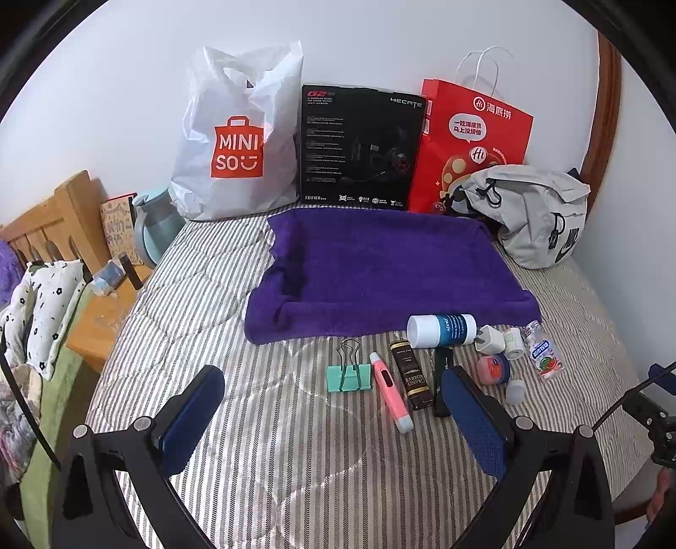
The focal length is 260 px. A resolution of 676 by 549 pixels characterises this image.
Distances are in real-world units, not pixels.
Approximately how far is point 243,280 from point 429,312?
23.9 centimetres

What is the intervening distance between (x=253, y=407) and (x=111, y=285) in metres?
0.615

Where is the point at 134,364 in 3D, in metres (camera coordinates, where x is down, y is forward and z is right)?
(0.085, 0.233, -0.238)

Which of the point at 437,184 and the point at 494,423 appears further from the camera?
the point at 437,184

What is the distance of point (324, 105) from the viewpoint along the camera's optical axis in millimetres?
344

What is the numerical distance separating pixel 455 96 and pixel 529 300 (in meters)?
0.337

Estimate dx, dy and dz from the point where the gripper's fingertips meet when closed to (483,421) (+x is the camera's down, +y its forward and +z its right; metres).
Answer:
(0.007, -0.063, 0.049)

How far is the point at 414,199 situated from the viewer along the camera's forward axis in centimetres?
46.2

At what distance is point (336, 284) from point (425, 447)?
0.218 m

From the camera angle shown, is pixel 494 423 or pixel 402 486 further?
pixel 402 486

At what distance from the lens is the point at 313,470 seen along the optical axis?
182 mm

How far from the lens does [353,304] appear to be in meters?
0.267

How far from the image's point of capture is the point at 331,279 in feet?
1.107

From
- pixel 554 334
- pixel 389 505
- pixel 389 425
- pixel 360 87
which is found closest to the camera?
pixel 389 505

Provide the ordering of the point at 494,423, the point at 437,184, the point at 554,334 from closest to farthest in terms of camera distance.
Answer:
the point at 494,423 → the point at 554,334 → the point at 437,184

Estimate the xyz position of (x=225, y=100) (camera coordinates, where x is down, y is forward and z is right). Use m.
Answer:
(-0.294, 0.289, -0.166)

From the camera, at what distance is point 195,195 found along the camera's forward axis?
0.388 meters

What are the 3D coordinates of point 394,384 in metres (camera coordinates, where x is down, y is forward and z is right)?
(0.086, 0.230, 0.057)

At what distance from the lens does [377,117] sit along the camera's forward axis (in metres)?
0.357

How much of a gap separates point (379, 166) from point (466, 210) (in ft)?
0.643

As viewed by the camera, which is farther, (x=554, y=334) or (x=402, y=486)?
(x=554, y=334)

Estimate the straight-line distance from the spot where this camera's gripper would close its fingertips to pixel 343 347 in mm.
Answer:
144

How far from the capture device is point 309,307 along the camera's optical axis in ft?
0.863

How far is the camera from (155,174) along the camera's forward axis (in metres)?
0.490

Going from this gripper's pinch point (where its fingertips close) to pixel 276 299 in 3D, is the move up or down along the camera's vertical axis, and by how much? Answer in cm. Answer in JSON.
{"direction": "up", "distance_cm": 2.8}

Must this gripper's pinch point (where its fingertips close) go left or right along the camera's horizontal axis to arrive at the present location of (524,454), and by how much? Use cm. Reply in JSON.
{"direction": "right", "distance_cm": 5.3}

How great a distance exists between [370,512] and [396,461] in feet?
0.173
